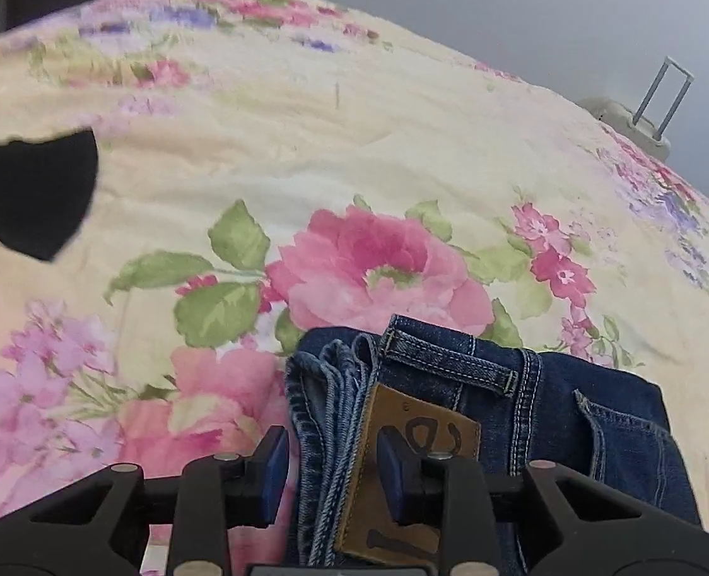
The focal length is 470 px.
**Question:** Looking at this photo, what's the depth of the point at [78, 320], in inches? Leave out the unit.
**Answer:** 8.0

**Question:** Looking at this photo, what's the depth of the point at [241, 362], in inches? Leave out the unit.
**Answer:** 8.6

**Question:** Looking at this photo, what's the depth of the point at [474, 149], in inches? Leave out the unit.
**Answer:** 19.1

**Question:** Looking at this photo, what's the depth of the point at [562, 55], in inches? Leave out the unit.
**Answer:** 66.2

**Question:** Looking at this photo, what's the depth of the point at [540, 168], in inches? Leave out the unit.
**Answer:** 20.5

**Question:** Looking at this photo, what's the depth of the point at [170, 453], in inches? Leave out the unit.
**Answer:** 6.9

